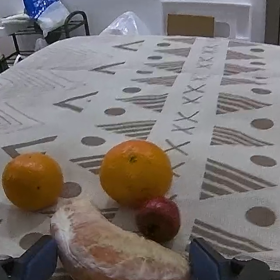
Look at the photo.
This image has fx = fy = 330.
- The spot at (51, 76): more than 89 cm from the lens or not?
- no
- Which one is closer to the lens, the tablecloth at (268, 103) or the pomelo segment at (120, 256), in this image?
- the pomelo segment
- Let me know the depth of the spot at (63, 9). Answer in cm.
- approximately 174.7 cm
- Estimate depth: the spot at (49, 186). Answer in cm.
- approximately 18.9 cm
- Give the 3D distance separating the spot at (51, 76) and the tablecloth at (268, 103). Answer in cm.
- approximately 24.6 cm
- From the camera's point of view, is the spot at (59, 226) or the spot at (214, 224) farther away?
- the spot at (214, 224)
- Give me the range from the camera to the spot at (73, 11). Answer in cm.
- approximately 180.4 cm
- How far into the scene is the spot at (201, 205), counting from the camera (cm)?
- approximately 19.1 cm
